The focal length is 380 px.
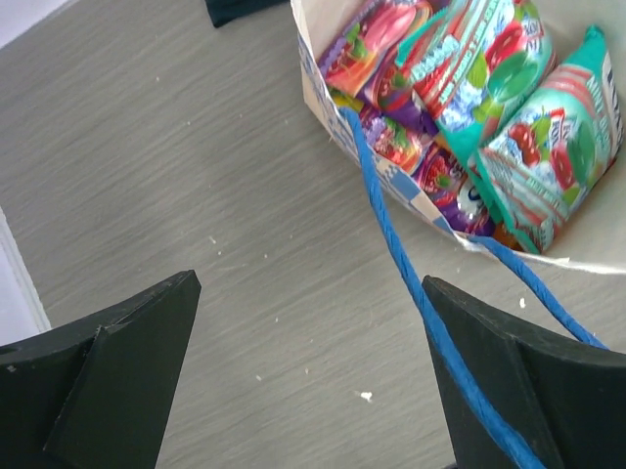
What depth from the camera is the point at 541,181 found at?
0.287 m

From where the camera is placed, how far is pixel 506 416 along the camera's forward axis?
0.272 ft

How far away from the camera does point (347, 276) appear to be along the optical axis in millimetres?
421

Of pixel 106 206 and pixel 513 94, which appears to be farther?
pixel 106 206

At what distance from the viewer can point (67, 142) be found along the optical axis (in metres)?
0.486

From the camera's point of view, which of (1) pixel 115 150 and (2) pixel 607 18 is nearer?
(2) pixel 607 18

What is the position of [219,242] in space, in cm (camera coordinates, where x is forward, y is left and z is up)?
(44.7, 10.9, -0.8)

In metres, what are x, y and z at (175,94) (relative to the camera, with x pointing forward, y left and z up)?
(0.464, 0.168, 0.173)

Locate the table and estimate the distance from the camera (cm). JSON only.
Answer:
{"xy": [313, 372], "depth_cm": 42.2}

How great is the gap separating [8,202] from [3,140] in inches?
3.32

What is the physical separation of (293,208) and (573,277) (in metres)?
0.299

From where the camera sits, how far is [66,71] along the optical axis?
0.491 meters

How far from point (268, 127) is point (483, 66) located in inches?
9.42

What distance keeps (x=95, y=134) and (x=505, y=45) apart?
46.3cm

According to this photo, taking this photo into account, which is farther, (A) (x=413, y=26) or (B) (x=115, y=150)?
(B) (x=115, y=150)

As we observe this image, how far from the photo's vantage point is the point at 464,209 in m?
0.339

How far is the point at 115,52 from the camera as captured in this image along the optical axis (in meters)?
0.480

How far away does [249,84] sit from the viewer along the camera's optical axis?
17.69 inches
